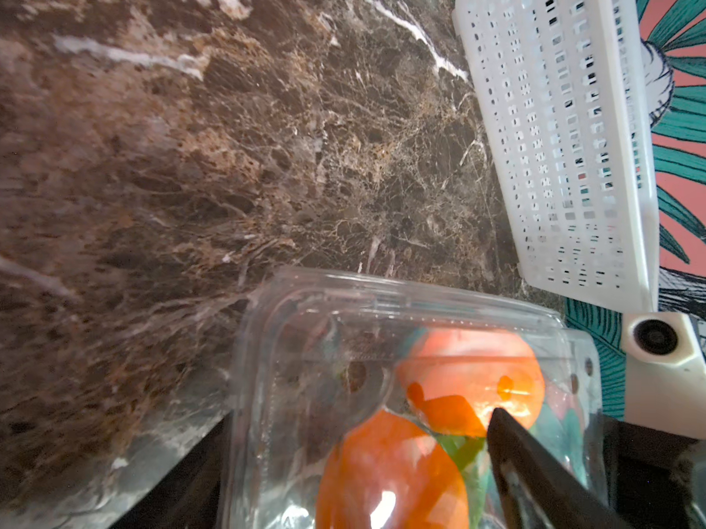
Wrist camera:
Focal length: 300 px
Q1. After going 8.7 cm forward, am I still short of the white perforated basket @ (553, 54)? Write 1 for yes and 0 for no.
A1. 1

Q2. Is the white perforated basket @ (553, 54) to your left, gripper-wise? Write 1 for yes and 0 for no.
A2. 0

